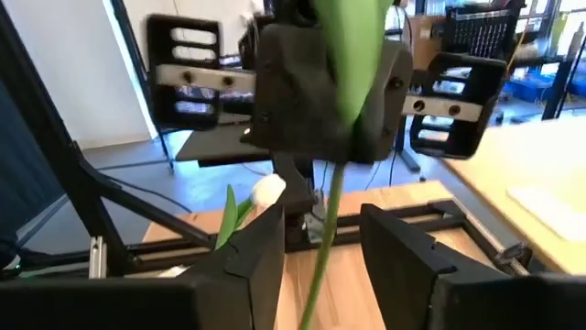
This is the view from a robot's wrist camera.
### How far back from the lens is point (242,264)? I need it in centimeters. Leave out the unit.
6.2

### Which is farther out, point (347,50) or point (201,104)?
point (201,104)

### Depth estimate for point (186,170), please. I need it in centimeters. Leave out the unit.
293.3

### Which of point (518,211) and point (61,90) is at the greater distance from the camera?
point (61,90)

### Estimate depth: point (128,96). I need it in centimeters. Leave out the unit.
307.3

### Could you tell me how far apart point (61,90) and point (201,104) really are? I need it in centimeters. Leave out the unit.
359.4

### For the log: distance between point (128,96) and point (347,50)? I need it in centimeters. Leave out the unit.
352.0

